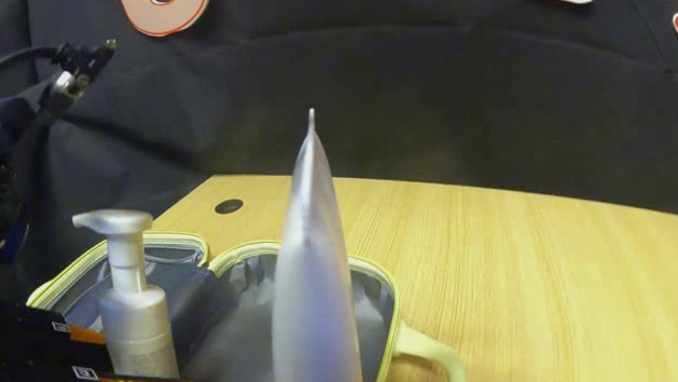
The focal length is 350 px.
1. Which is closer to the camera if you compare the spot at (498, 161) and the white tube @ (316, 324)?
The white tube @ (316, 324)
2. Which is farther from the spot the photo was taken from, the spot at (173, 248) or the spot at (21, 175)?
The spot at (21, 175)
3. Check whether the distance from the camera to the spot at (63, 185) exceeds 100 cm. (Y/N)
N
4. Please tell me the depth of the spot at (229, 89) as seen from the camera. I need it in centimetres.
About 56.3 cm
5. How far apart are the white tube @ (316, 324) and the spot at (358, 195) in real space, point to point, in centimetres?
About 50.7 cm
6. How far back from the lens is the spot at (358, 195), in centimetres?
About 60.4 cm
